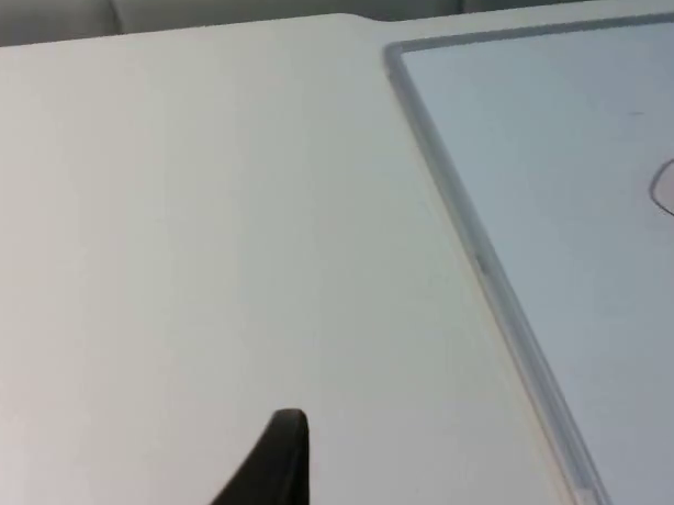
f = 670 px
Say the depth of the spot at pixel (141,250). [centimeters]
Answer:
51.2 cm
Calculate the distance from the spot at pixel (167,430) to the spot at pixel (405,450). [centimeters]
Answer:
14.5 cm
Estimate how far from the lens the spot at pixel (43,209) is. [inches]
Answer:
21.4 in
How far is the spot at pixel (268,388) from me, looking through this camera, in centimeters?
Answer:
43.3 cm
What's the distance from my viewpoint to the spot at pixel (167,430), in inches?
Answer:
16.2 in
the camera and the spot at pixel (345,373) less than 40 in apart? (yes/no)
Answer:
yes
